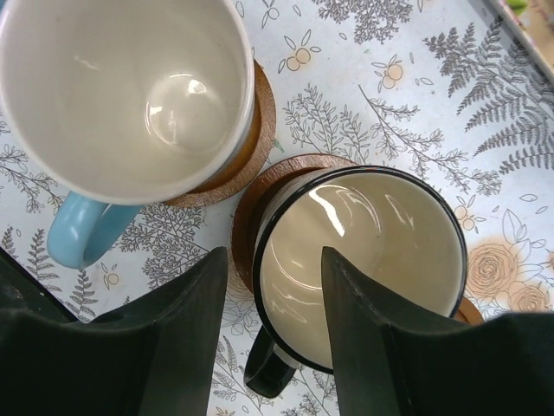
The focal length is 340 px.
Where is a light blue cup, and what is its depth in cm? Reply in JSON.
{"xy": [132, 114], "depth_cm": 18.7}
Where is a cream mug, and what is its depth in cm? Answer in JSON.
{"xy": [385, 220], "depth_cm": 19.3}
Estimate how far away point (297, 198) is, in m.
0.131
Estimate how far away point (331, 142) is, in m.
0.224
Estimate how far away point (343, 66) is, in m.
0.218
